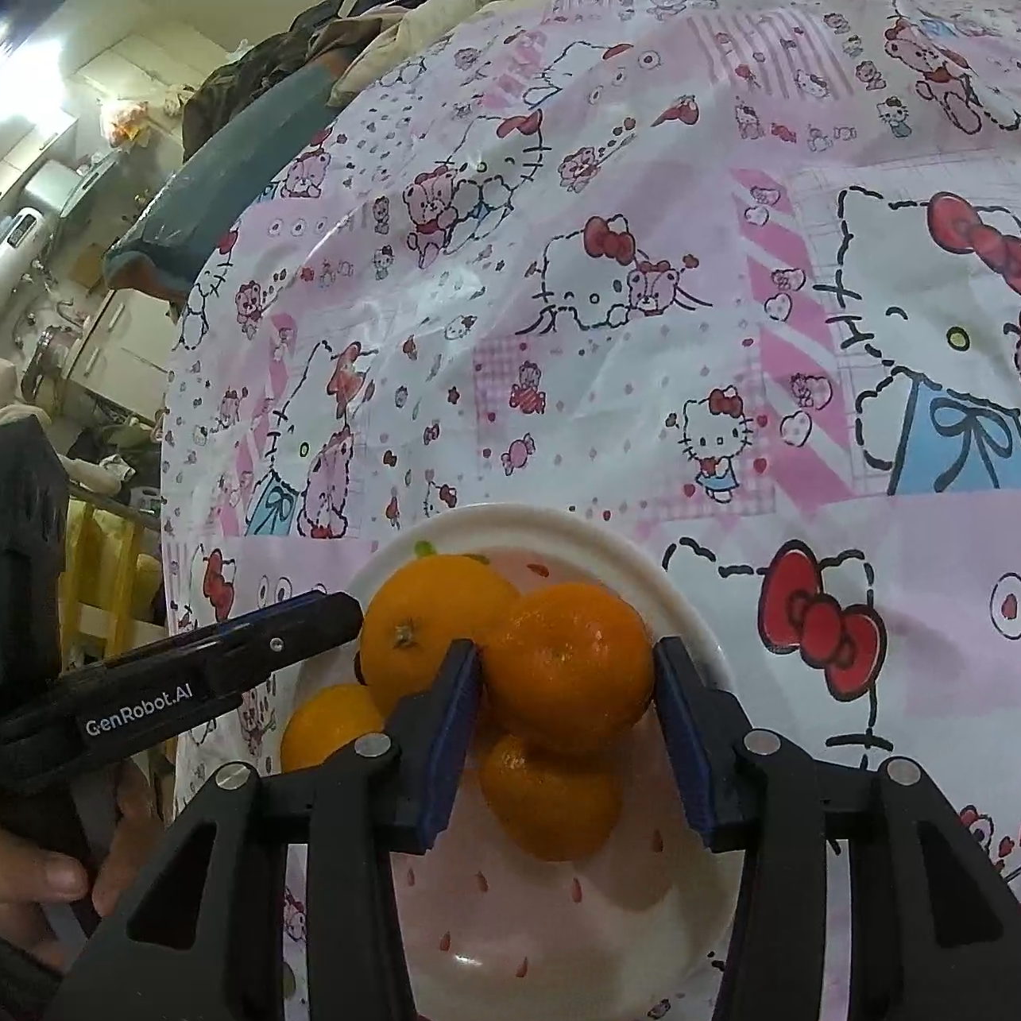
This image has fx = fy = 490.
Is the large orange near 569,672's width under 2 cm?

No.

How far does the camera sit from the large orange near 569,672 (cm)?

10.4

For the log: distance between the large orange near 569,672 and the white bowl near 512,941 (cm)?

12.2

